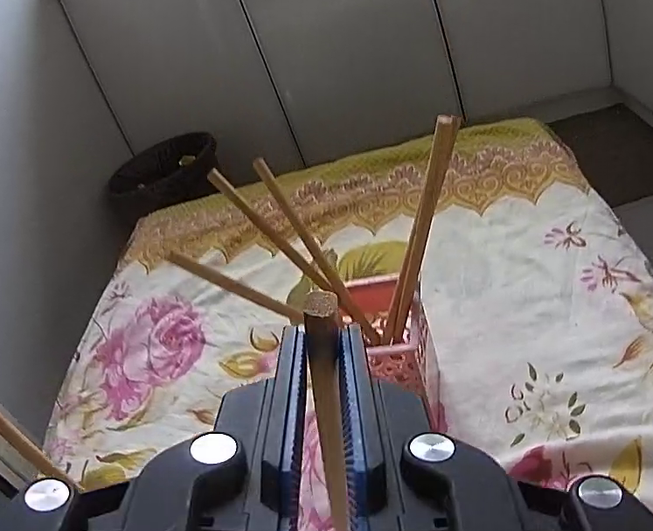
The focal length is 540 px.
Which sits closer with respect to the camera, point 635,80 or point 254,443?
point 254,443

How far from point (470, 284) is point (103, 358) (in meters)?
0.41

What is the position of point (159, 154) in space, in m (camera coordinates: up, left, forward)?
(0.254, 0.389, 1.196)

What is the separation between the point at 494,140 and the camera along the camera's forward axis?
669 millimetres

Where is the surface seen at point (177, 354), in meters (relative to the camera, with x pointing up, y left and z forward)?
(-0.096, 0.156, 0.553)

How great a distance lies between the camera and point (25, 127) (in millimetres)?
877

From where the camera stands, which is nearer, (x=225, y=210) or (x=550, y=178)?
(x=550, y=178)

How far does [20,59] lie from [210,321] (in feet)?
2.37

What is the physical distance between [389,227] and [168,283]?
0.28 meters

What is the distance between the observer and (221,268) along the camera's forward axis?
0.65m

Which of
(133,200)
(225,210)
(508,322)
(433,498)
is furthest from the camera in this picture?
(133,200)

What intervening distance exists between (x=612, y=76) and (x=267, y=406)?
1.38 m

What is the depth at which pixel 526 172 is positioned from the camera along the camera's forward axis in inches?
23.44

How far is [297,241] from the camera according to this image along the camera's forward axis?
0.64m

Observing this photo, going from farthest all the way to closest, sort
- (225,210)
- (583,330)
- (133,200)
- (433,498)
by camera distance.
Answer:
(133,200) → (225,210) → (583,330) → (433,498)

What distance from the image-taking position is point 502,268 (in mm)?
502

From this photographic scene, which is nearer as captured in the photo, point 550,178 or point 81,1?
point 550,178

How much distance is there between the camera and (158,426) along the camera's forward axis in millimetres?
481

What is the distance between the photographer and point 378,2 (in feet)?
3.48

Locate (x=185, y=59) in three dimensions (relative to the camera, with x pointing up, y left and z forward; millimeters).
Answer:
(462, 320, 1130)

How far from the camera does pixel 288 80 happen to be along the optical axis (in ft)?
3.84

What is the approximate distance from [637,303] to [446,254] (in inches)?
8.04

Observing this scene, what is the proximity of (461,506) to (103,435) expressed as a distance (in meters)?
0.50
